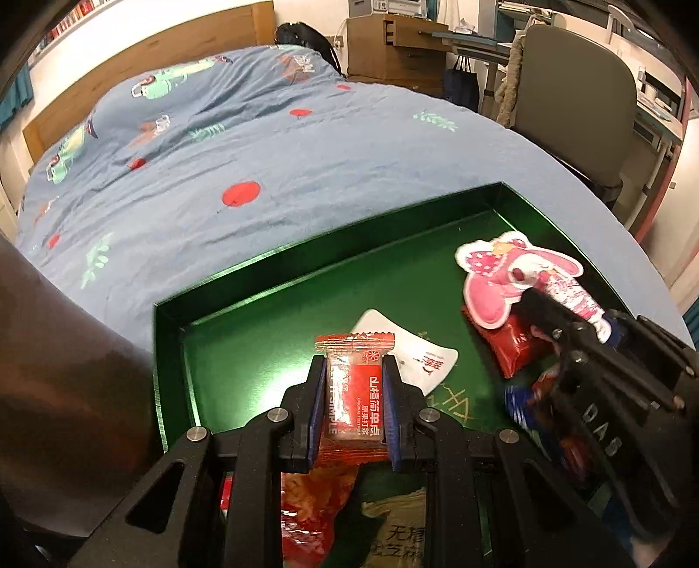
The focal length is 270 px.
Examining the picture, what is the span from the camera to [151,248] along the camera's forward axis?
20.9 cm

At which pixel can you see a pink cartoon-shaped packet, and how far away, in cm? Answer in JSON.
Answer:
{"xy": [503, 280], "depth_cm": 14.3}

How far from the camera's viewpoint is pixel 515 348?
0.400 ft

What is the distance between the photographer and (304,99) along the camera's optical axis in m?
0.490

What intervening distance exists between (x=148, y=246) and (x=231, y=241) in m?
0.105

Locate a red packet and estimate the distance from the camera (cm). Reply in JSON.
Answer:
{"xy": [511, 345], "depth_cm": 12.4}

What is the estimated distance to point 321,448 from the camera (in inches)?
3.77

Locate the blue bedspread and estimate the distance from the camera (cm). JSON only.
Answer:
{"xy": [219, 174], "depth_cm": 28.8}

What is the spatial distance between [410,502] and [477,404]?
6.8 cm

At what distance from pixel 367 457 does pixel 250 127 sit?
518 millimetres

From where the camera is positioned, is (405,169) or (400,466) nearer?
(400,466)

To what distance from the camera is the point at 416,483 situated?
10.7 cm

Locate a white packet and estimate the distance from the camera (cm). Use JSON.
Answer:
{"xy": [415, 354], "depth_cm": 14.2}

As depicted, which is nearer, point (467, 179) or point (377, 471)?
point (377, 471)

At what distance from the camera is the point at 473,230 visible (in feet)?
0.682

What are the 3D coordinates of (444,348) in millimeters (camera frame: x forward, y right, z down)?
(144, 53, 30)

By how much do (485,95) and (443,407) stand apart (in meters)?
1.732

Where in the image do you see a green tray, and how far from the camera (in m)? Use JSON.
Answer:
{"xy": [305, 249], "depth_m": 0.170}

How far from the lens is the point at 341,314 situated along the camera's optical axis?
6.58 inches

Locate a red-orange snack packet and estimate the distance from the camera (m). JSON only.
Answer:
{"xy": [356, 393], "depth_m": 0.101}

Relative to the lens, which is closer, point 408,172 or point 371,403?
point 371,403

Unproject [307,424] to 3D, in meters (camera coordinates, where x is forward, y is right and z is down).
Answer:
(0.073, -0.013, 0.039)

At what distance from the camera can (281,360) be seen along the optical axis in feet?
0.496
